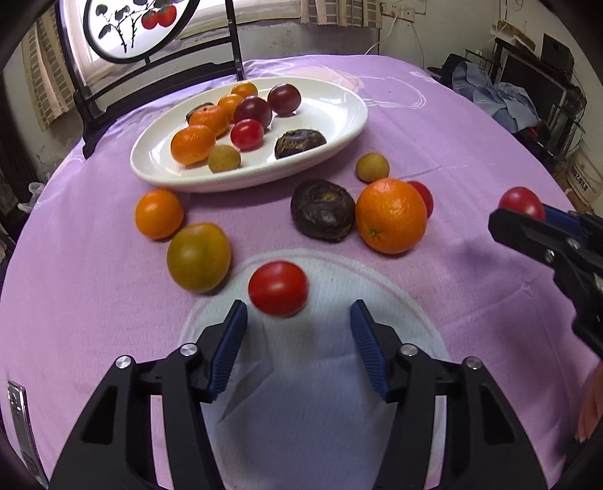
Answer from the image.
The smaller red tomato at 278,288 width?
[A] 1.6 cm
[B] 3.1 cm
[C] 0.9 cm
B
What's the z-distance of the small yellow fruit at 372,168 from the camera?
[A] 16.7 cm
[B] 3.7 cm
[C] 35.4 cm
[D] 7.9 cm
A
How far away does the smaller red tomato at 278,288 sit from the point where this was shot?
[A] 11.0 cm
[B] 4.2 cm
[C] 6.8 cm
A
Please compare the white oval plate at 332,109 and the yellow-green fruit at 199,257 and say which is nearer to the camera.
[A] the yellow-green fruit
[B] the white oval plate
A
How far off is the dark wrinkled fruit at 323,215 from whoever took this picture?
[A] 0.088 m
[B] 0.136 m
B
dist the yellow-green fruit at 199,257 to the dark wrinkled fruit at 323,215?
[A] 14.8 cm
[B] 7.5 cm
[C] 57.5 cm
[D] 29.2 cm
B
